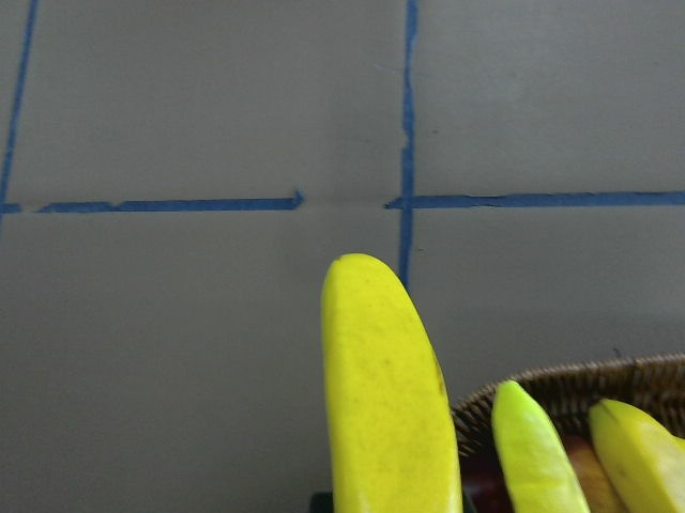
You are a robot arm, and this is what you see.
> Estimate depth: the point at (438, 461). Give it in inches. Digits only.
4.8
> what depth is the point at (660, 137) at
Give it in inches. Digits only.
13.8
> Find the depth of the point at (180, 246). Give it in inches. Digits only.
16.7
